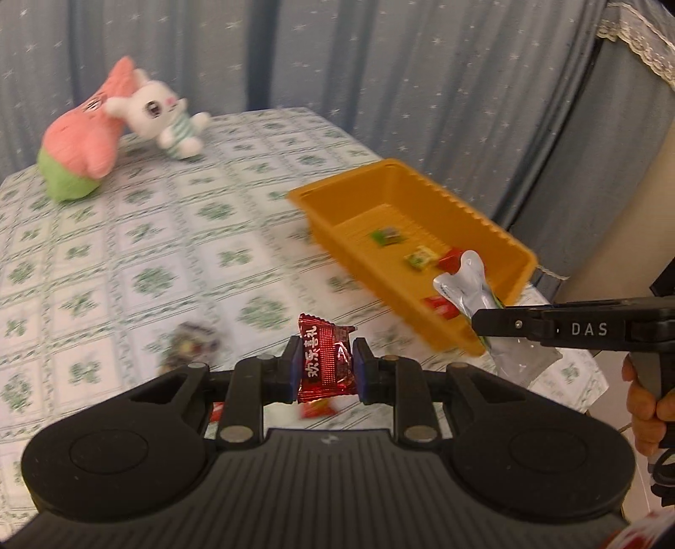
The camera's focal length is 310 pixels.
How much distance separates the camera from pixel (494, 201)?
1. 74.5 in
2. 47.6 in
2
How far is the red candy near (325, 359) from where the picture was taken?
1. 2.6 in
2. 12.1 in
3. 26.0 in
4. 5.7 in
4
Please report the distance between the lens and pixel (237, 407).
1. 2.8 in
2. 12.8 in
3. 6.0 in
1
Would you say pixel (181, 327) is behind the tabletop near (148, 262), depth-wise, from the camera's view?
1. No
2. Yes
1
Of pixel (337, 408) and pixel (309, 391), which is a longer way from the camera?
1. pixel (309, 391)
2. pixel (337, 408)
2
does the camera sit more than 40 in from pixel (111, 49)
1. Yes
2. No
2
